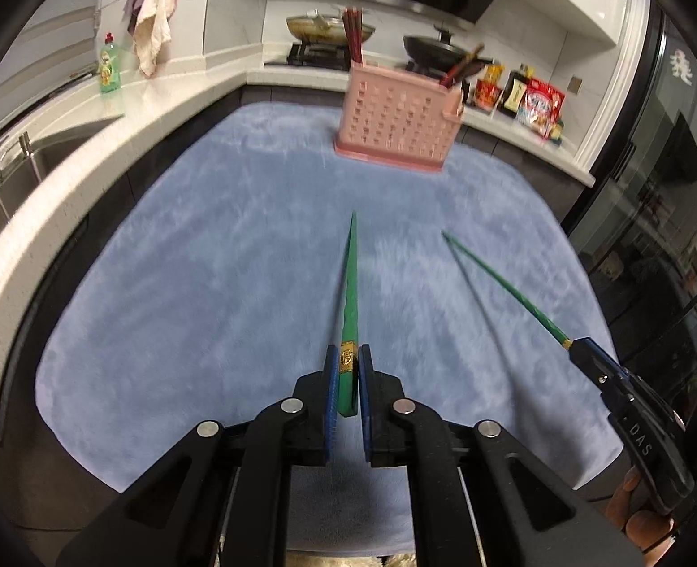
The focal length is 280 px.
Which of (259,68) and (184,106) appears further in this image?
(259,68)

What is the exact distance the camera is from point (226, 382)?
6.59 inches

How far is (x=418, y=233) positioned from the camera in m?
0.303

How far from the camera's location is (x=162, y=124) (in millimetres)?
310

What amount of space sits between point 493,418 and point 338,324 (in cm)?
15.3

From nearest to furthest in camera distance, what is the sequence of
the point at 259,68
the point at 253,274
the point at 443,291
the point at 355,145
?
the point at 253,274 → the point at 443,291 → the point at 355,145 → the point at 259,68

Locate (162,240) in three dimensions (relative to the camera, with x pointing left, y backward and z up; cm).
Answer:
(18.5, -22.6, 4.2)

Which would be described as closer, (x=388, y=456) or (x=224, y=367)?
(x=388, y=456)

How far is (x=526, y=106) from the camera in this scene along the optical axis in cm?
80.2

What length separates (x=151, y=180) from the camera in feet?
1.142

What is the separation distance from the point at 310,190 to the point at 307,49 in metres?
0.838

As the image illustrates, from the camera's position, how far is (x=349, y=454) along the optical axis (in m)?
0.156

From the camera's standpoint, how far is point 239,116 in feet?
1.431

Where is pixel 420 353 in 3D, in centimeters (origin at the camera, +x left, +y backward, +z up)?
(-5.8, -21.2, -5.6)

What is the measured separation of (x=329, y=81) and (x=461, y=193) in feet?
1.649

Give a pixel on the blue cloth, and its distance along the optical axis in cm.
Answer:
(190, 281), 20.7 cm

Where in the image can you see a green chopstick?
[351, 294]

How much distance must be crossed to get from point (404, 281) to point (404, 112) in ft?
0.835

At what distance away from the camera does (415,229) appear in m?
0.307
